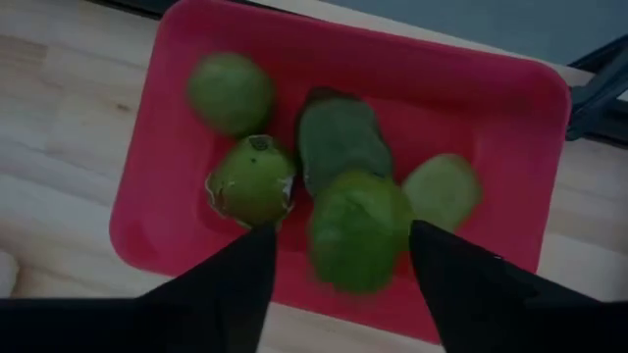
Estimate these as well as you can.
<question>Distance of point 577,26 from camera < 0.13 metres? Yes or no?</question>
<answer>no</answer>
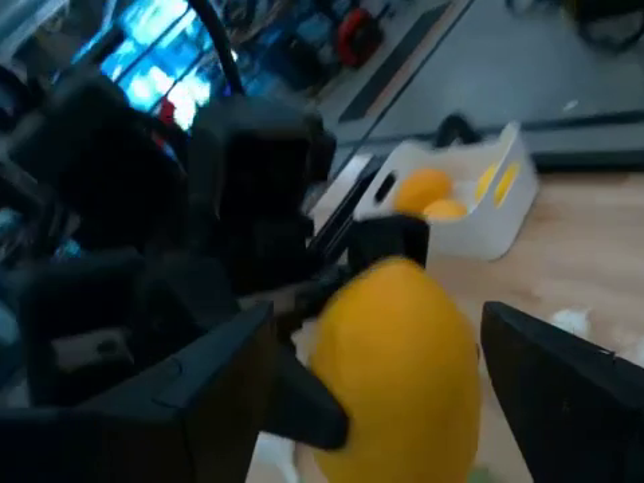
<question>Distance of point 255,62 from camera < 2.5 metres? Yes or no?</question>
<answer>no</answer>
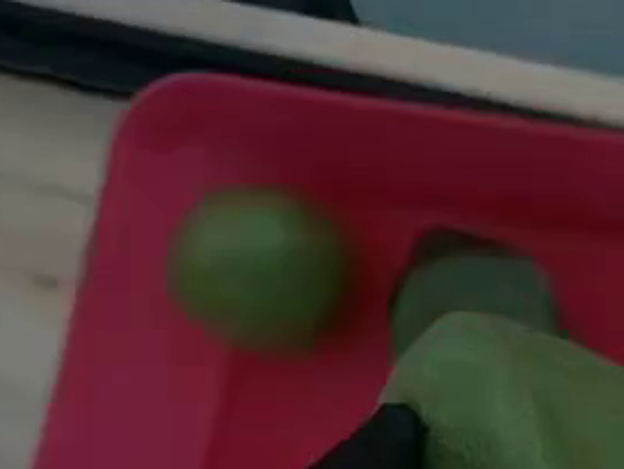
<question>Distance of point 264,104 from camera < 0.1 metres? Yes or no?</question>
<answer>no</answer>
